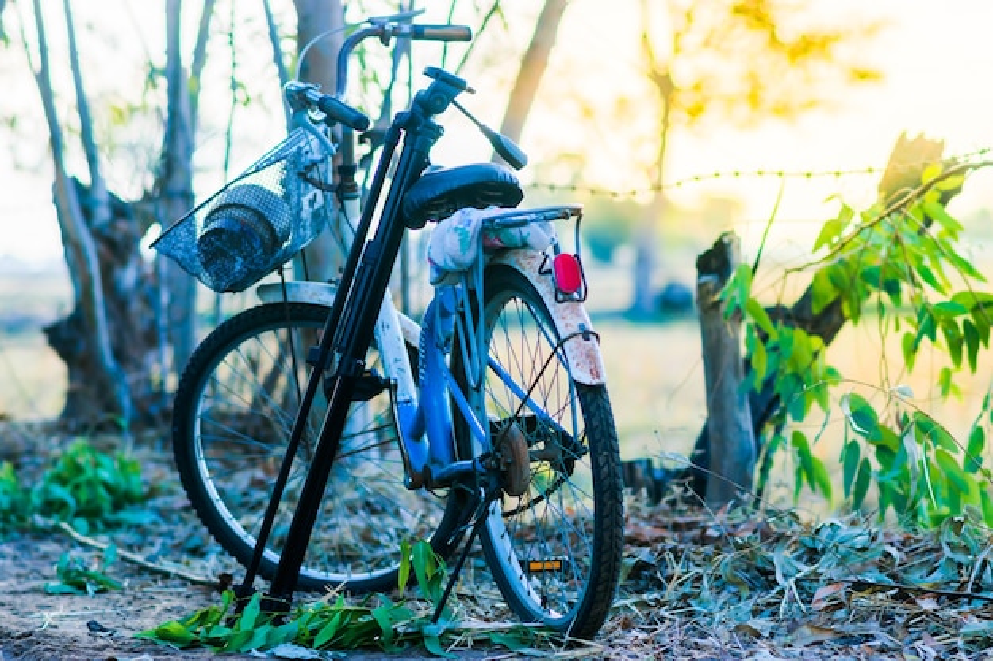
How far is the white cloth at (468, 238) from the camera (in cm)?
533.2
